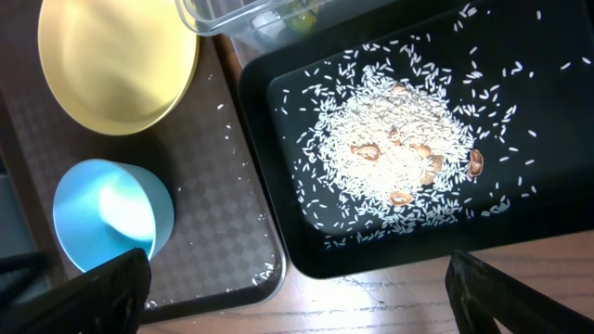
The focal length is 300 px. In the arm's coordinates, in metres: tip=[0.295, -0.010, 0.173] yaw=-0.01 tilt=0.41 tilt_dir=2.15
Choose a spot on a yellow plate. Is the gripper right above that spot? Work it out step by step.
Yellow plate: at (118, 45)
Spot straight below the gripper: (343, 188)
Error right in the image ~ -0.231 m
Error up in the image ~ 0.138 m
Image right, in the arm's axes = (cos(yaw), sin(yaw)) = (cos(-0.01), sin(-0.01)) = (1.000, -0.010)
Image up, in the arm's axes = (-sin(yaw), cos(yaw)) = (0.010, 1.000)
Move = error right * image right + error up * image up = -0.231 * (1.000, -0.010) + 0.138 * (0.010, 1.000) = (-0.230, 0.140) m
New position = tip + move = (0.295, -0.010) + (-0.230, 0.140) = (0.065, 0.130) m
Distance to move = sqrt((-0.230)**2 + 0.140**2) = 0.269 m
Lined up (within 0.02 m)? 0.269 >= 0.02, so no
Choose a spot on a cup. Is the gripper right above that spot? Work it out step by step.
Cup: at (114, 216)
Spot straight below the gripper: (343, 188)
Error right in the image ~ -0.253 m
Error up in the image ~ -0.045 m
Image right, in the arm's axes = (cos(yaw), sin(yaw)) = (cos(-0.01), sin(-0.01)) = (1.000, -0.010)
Image up, in the arm's axes = (-sin(yaw), cos(yaw)) = (0.010, 1.000)
Move = error right * image right + error up * image up = -0.253 * (1.000, -0.010) + (-0.045) * (0.010, 1.000) = (-0.253, -0.042) m
New position = tip + move = (0.295, -0.010) + (-0.253, -0.042) = (0.042, -0.052) m
Distance to move = sqrt((-0.253)**2 + (-0.042)**2) = 0.256 m
Lined up (within 0.02 m)? 0.256 >= 0.02, so no
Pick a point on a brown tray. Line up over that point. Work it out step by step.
Brown tray: at (219, 254)
Spot straight below the gripper: (343, 188)
Error right in the image ~ -0.124 m
Error up in the image ~ -0.076 m
Image right, in the arm's axes = (cos(yaw), sin(yaw)) = (cos(-0.01), sin(-0.01)) = (1.000, -0.010)
Image up, in the arm's axes = (-sin(yaw), cos(yaw)) = (0.010, 1.000)
Move = error right * image right + error up * image up = -0.124 * (1.000, -0.010) + (-0.076) * (0.010, 1.000) = (-0.125, -0.075) m
New position = tip + move = (0.295, -0.010) + (-0.125, -0.075) = (0.170, -0.085) m
Distance to move = sqrt((-0.125)**2 + (-0.075)**2) = 0.146 m
Lined up before the move (within 0.02 m)? 0.146 >= 0.02, so no
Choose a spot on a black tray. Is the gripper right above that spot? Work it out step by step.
Black tray: at (548, 42)
Spot straight below the gripper: (343, 188)
Error right in the image ~ 0.148 m
Error up in the image ~ 0.115 m
Image right, in the arm's axes = (cos(yaw), sin(yaw)) = (cos(-0.01), sin(-0.01)) = (1.000, -0.010)
Image up, in the arm's axes = (-sin(yaw), cos(yaw)) = (0.010, 1.000)
Move = error right * image right + error up * image up = 0.148 * (1.000, -0.010) + 0.115 * (0.010, 1.000) = (0.149, 0.114) m
New position = tip + move = (0.295, -0.010) + (0.149, 0.114) = (0.444, 0.104) m
Distance to move = sqrt(0.149**2 + 0.114**2) = 0.188 m
Lined up (within 0.02 m)? 0.188 >= 0.02, so no
